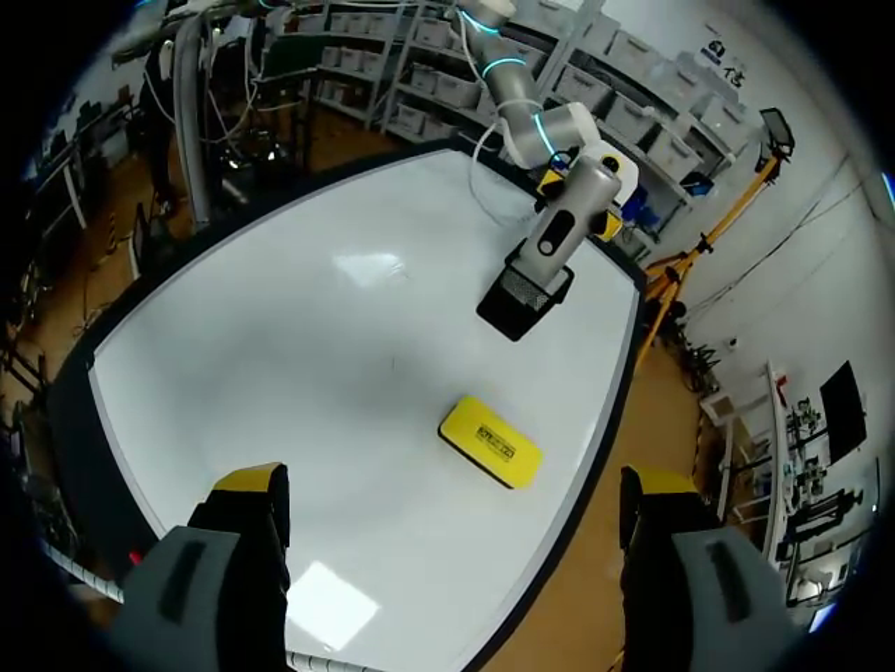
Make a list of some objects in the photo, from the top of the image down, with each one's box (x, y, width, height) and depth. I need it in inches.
- grey storage bin: [435, 73, 46, 36]; 58.7 in
- grey storage bin: [393, 104, 34, 30]; 75.8 in
- grey storage bin: [422, 115, 34, 25]; 73.9 in
- white desk: [88, 150, 551, 522]; 12.1 in
- yellow whiteboard eraser: [439, 396, 104, 93]; 11.1 in

